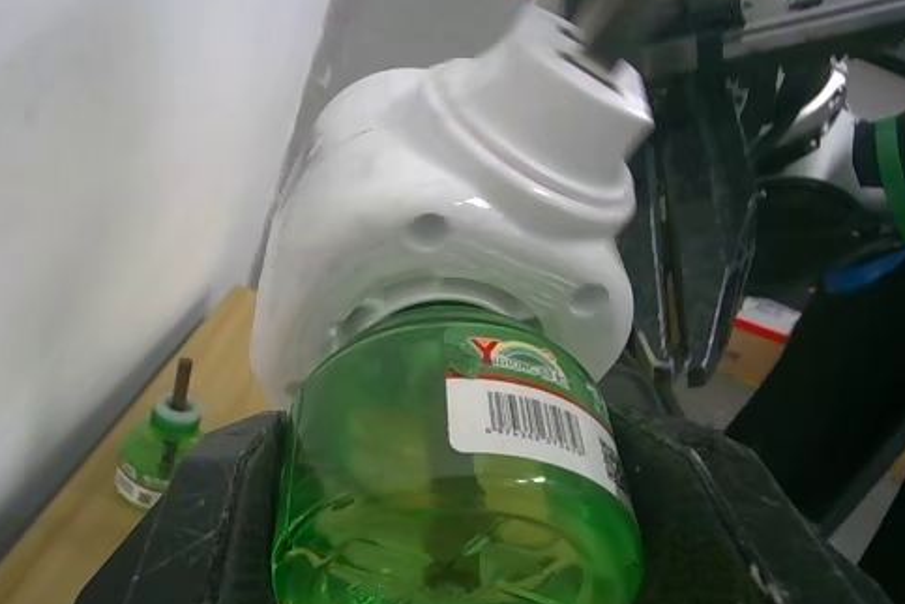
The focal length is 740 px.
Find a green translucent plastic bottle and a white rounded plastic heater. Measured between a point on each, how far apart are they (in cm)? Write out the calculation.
Green translucent plastic bottle: at (450, 514), depth ≈ 7.5 cm
White rounded plastic heater: at (441, 242), depth ≈ 9.4 cm
Gap in the image plane ≈ 3.1 cm
Depth gap = 9.4 - 7.5 = 1.9 cm
Distance = √(gap in the image plane² + depth gap²) = √(3.1² + 1.9²) = 3.6 cm
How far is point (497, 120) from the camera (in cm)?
9.0
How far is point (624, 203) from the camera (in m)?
0.10
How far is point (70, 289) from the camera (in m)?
0.32
